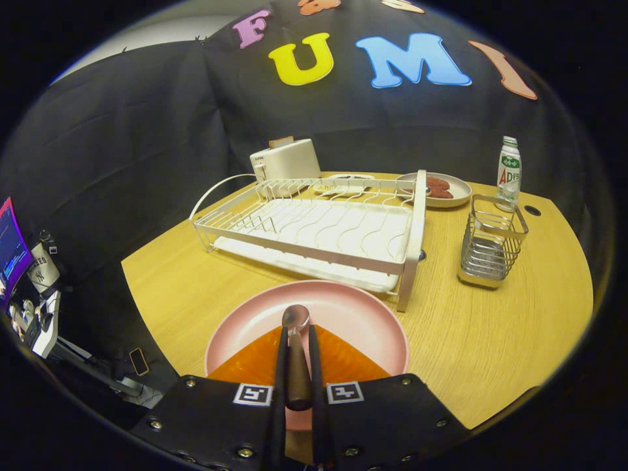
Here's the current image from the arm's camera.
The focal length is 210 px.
<question>Give the pixel coordinates of a white toaster. Don't guess: give "absent" if it isn't shown.</question>
<answer>(284, 160)</answer>
<question>How far does the camera sit from the surface at (264, 264) (cm)? Digits only.</question>
<answer>35.4</answer>
<question>Where in the image do you see a pink plate, and how far from the camera (in cm)? Don't guess: give "absent" if it isn't shown.</question>
<answer>(351, 314), 21.2 cm</answer>
